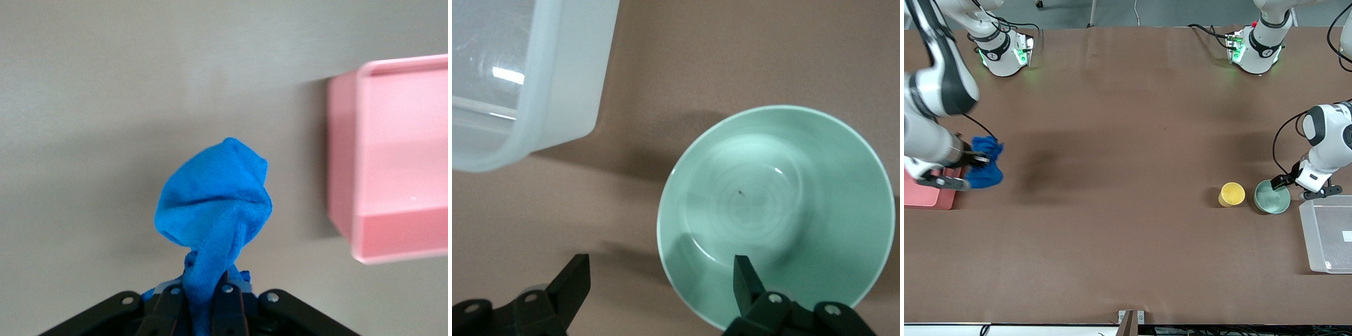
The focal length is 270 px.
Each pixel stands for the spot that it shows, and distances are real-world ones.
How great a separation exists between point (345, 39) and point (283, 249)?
1.022ft

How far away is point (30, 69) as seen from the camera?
1.094 ft

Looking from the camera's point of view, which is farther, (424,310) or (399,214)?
(424,310)

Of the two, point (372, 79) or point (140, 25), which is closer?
point (140, 25)

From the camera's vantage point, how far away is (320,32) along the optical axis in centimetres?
33.8

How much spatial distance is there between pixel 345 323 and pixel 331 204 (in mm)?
252

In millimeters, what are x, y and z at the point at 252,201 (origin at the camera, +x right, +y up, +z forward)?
(14, -17, 142)

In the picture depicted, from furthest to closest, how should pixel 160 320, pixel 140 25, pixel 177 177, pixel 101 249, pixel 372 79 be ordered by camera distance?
pixel 101 249
pixel 372 79
pixel 140 25
pixel 177 177
pixel 160 320

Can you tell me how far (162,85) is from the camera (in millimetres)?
347

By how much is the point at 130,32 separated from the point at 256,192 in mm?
289

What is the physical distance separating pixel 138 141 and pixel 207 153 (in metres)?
0.241

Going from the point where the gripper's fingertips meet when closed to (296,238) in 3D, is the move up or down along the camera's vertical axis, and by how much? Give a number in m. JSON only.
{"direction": "down", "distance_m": 0.049}

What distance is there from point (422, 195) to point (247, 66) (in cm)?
33.3

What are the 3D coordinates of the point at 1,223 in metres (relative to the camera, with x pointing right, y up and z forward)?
(-0.326, -0.079, 0.391)

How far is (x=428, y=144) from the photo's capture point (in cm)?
38.9

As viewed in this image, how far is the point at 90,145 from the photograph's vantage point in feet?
1.197

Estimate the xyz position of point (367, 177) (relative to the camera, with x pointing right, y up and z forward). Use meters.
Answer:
(0.212, -0.012, 0.402)

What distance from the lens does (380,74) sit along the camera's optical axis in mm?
354

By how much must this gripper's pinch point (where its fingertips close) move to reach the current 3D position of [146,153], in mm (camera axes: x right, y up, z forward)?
(-98, 81, 208)

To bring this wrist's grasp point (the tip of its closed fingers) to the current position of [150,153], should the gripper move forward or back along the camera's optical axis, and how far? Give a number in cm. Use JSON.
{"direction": "forward", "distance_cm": 20.9}

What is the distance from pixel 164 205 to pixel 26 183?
13.01 inches

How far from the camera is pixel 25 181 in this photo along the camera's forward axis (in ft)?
1.228

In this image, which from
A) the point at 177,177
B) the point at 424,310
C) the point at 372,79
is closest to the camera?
the point at 177,177

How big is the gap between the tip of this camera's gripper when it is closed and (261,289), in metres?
0.326

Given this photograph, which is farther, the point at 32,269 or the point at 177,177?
the point at 32,269

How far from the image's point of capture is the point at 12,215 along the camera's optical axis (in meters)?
0.388

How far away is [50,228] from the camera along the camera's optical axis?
1.303 ft
